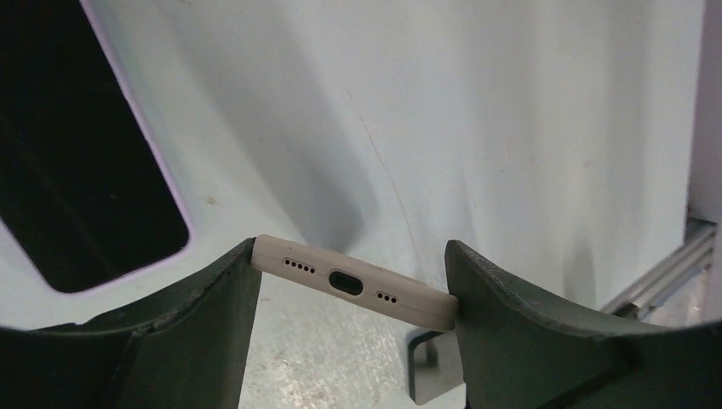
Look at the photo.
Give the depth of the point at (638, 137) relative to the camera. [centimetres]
41.1 centimetres.

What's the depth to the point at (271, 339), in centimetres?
25.7 centimetres.

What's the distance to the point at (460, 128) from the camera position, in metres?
0.289 metres.

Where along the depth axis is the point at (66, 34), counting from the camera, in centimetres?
16.4 centimetres.

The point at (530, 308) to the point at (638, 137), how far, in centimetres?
44.4 centimetres.

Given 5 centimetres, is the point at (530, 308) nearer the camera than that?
No.

